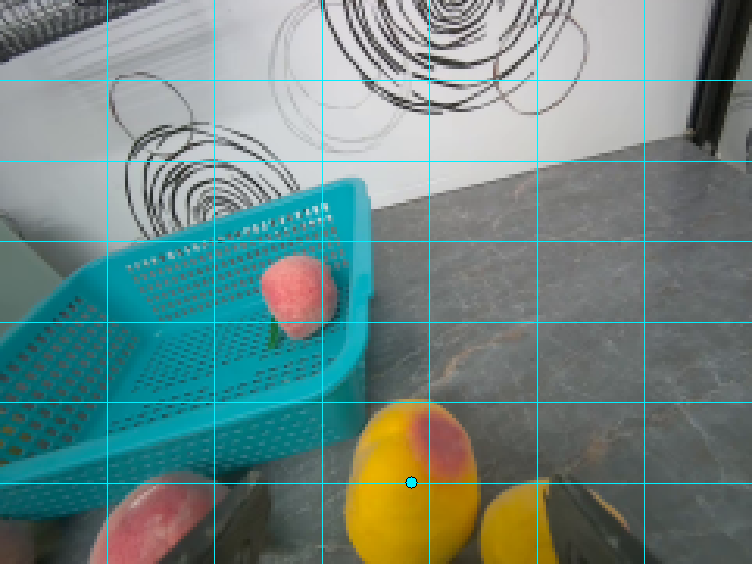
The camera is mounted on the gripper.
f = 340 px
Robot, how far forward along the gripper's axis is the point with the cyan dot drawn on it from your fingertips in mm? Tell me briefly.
Close to 39 mm.
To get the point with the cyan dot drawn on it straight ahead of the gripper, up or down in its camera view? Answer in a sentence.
Move the hand down.
